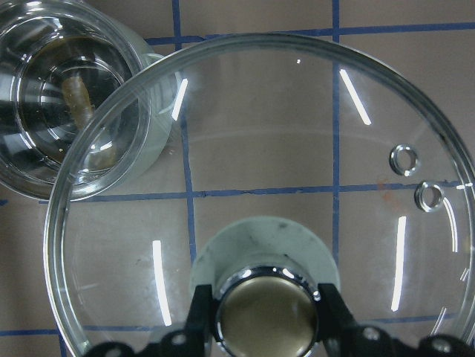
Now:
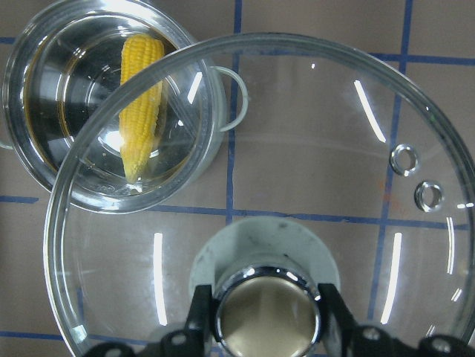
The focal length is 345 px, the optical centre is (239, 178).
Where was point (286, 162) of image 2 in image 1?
[238, 142]
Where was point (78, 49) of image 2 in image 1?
[24, 54]
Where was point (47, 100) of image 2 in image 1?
[1, 101]
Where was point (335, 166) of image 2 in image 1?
[284, 141]
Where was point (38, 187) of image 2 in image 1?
[8, 189]
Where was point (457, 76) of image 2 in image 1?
[389, 44]
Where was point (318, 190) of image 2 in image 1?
[271, 166]
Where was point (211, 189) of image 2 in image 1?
[171, 174]
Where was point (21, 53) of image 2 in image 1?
out of view
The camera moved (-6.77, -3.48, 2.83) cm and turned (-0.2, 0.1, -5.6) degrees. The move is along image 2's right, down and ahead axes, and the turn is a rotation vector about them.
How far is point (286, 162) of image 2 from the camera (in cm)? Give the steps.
Match in image 1: (238, 142)
Lens distortion: small
Corrected for the turn = (238, 142) rotated by (0.2, -0.1, 5.6) degrees = (241, 141)
Disparity in x = 241 - 286 = -45 px
Pixels from centre = 241 - 239 = 2 px
Depth = (focal length * move right - pixels from centre * move ahead) / disparity = (345 * (-6.77) - 2 * 2.83) / (-45) = (-2335.65 - 5.66) / (-45) = -2341.31 / (-45) = 52.0 cm
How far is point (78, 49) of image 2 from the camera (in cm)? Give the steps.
Match in image 1: (24, 54)
Lens distortion: small
Corrected for the turn = (24, 54) rotated by (0.2, -0.1, 5.6) degrees = (36, 32)
Disparity in x = 36 - 78 = -42 px
Pixels from centre = 36 - 239 = -203 px
Depth = (focal length * move right - pixels from centre * move ahead) / disparity = (345 * (-6.77) - (-203) * 2.83) / (-42) = (-2335.65 - (-574.49)) / (-42) = -1761.16 / (-42) = 41.9 cm
